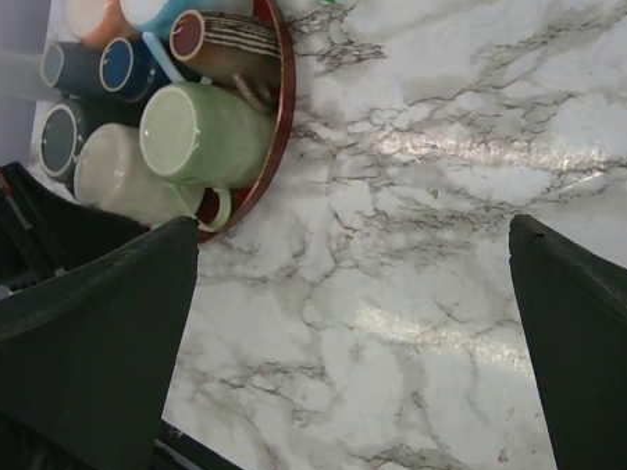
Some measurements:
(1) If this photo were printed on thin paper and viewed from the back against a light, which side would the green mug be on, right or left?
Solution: right
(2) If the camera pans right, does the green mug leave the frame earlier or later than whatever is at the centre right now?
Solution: earlier
